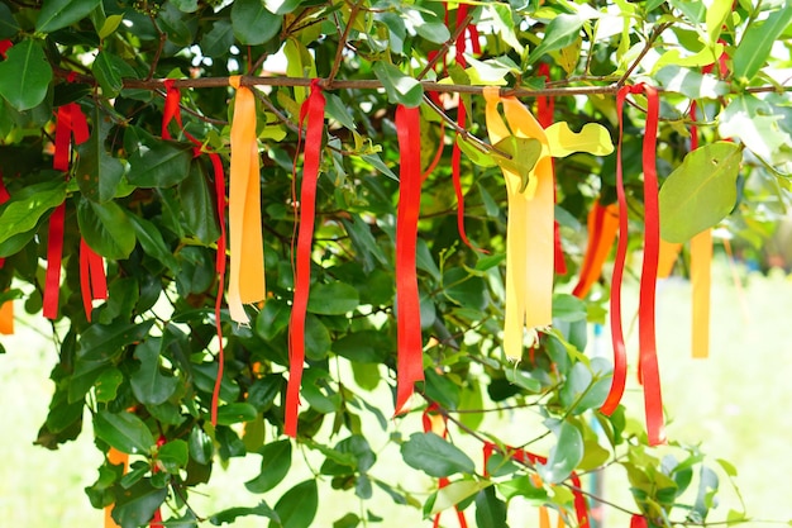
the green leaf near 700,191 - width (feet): 0.2
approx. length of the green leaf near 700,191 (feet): 0.4
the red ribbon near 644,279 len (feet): 1.1
